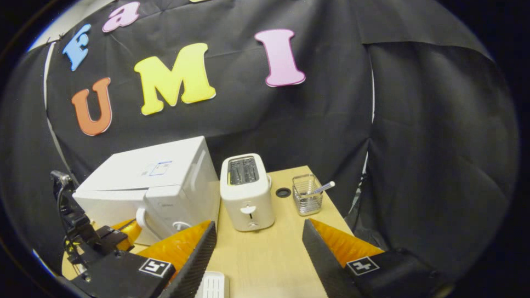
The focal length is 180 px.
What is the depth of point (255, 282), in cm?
29.3
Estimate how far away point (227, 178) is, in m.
0.437
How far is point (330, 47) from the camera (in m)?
0.592
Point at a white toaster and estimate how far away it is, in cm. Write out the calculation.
Pixel: (246, 183)
Endpoints: (220, 195), (269, 190)
Span in pixels = √((269 - 220)² + (195 - 190)²) = 49 px
True span ≈ 11.0 cm
Depth = focal length × true span / span in pixels = 180 × 11.0 / 49 = 40.4 cm
